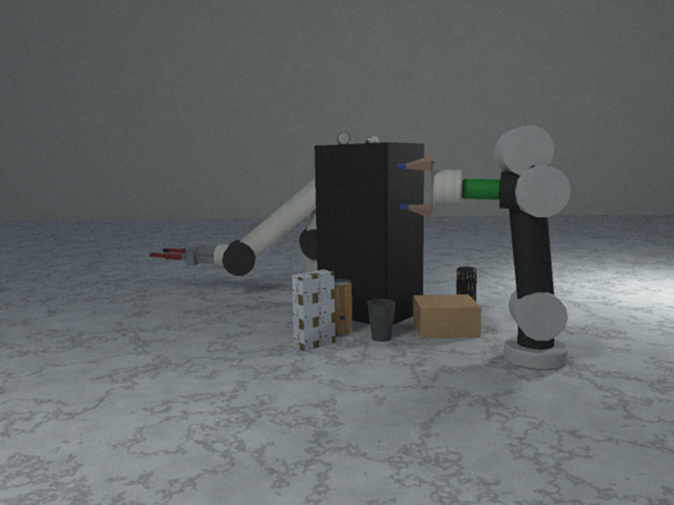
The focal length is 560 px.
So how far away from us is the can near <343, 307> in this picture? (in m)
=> 1.35 metres
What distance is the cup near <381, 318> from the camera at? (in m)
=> 1.30 metres
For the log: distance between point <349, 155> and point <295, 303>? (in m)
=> 0.42 metres
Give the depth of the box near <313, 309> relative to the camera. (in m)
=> 1.26 metres
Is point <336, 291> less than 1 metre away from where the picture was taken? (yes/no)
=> no
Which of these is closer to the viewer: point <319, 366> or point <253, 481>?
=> point <253, 481>
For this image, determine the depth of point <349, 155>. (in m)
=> 1.44 metres
